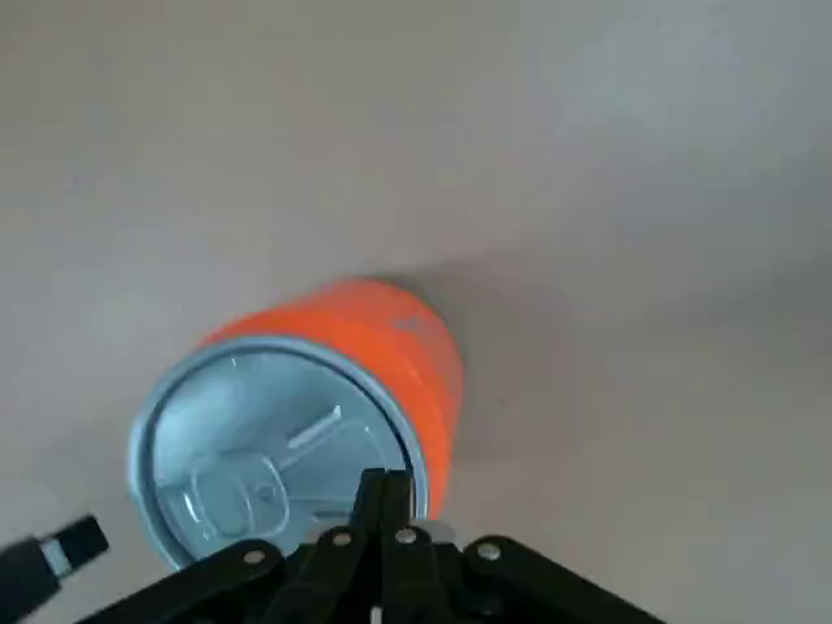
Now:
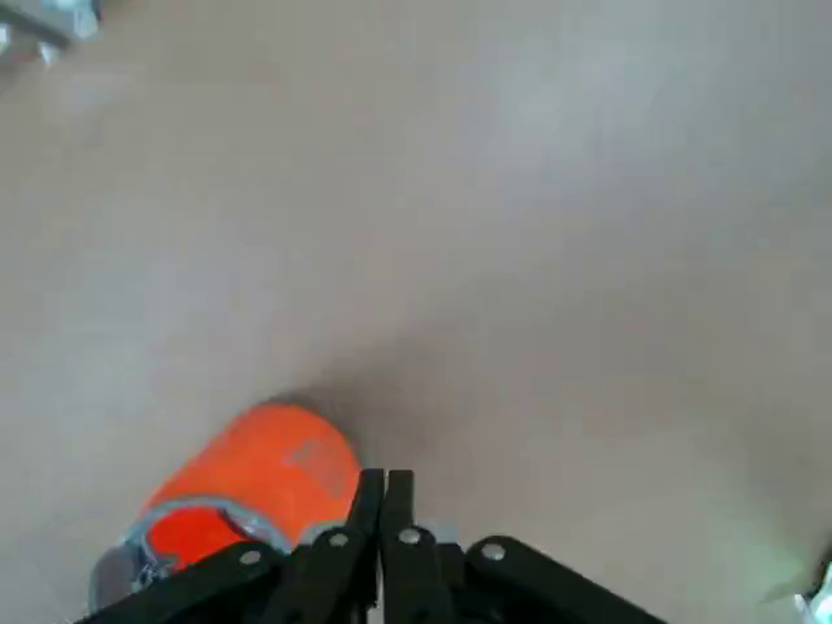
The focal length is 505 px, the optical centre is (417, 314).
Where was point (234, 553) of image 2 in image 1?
on the gripper
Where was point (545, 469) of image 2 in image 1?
[749, 386]
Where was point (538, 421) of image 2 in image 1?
[753, 314]
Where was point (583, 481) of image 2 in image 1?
[804, 410]
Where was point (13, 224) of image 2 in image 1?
out of view
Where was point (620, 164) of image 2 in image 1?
out of view
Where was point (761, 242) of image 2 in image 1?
out of view
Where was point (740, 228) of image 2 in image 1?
out of view
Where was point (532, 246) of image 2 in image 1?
[793, 40]
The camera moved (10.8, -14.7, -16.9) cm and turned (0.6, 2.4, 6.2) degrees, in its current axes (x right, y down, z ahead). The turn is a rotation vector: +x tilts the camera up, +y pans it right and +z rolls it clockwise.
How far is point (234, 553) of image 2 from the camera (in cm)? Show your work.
In image 1: it moves with the camera, so can't triangulate
Estimated depth ≈ 10.3 cm
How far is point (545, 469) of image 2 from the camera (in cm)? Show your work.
In image 1: (749, 386)
Lens distortion: small
With the camera's turn undone = (749, 386) rotated by (-0.6, -2.4, -6.2) degrees = (726, 355)
Parallax in x = 726 − 545 = 181 px
Pixels from centre = 726 − 417 = 309 px
Depth = (focal length × move right − pixels from centre × move ahead) ÷ parallax = (505 × 10.8 − 309 × (-16.9)) ÷ 181 = (5454 − (-5222.1)) ÷ 181 = 10676.1 ÷ 181 = 59.0 cm
